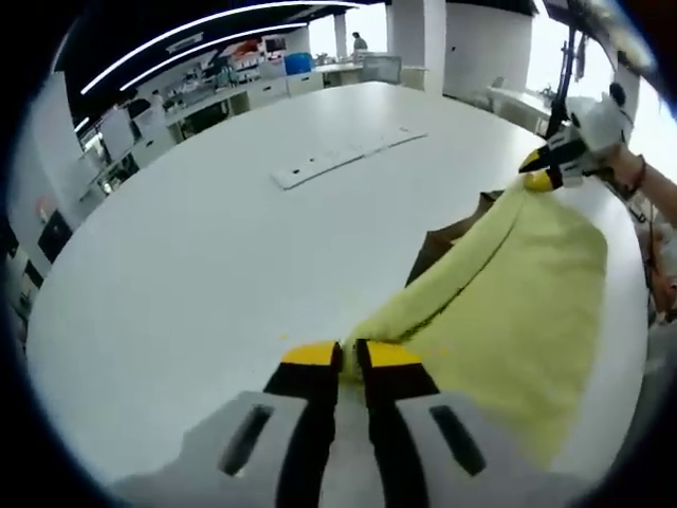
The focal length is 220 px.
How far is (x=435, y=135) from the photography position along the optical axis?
1.214 feet

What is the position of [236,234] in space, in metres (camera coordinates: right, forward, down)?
(-0.122, 0.224, -0.016)

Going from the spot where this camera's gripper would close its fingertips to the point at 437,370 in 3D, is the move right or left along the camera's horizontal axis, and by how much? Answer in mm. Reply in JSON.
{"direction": "right", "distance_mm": 60}

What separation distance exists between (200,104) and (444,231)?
8.596 feet

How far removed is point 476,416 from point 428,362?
0.268 feet

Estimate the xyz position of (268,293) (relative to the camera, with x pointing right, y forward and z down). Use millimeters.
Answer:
(-66, 175, 37)

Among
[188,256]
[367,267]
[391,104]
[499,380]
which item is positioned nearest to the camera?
[499,380]

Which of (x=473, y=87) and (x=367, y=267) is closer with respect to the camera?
(x=367, y=267)

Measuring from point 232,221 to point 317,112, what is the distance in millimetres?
419

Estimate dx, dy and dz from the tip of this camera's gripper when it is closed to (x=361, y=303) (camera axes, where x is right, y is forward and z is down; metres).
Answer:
(0.013, 0.042, -0.010)

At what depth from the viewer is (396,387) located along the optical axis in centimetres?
7.1

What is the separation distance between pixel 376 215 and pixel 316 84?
2333 mm

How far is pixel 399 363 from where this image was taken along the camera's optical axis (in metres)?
0.089

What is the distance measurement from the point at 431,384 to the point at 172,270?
265 millimetres

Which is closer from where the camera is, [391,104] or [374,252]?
[374,252]

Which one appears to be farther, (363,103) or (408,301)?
(363,103)

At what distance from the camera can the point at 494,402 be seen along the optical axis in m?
0.098

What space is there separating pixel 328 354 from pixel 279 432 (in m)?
0.054

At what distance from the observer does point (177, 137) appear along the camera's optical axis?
1523 millimetres

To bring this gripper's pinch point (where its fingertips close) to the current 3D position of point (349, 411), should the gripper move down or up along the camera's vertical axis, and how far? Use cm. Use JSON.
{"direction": "down", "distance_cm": 5.2}

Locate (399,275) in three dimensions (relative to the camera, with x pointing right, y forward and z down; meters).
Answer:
(0.042, 0.179, 0.022)

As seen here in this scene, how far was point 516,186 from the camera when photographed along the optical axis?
235mm

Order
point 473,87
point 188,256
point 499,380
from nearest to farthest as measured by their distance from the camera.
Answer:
point 499,380 < point 188,256 < point 473,87

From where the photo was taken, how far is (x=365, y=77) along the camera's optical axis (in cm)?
204.0

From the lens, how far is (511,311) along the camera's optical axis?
13.9 centimetres

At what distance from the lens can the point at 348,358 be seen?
4.71 inches

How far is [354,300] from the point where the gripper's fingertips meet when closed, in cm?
4.6
